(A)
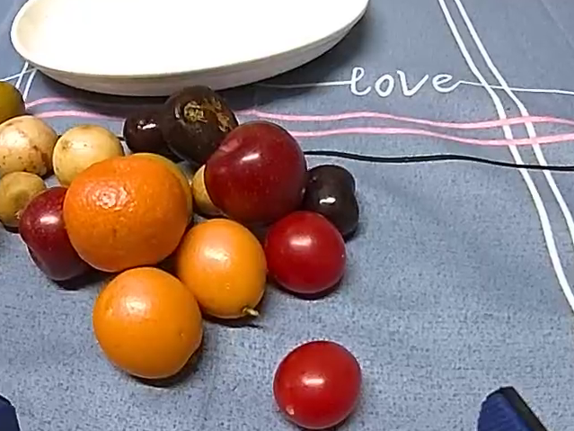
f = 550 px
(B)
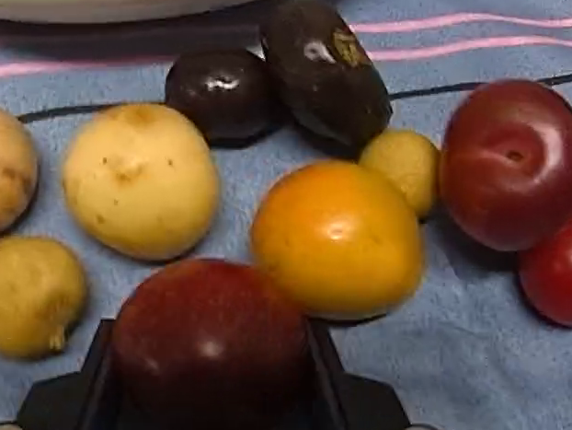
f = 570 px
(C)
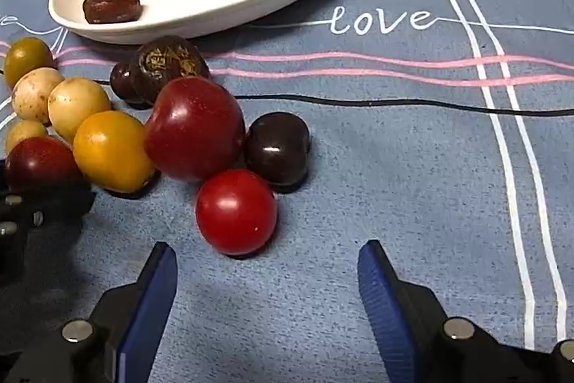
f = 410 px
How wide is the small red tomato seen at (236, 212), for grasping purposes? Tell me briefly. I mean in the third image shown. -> About 3.1 cm, judging by the image.
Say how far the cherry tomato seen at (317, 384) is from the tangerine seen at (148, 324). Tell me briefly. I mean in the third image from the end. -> They're about 5.9 cm apart.
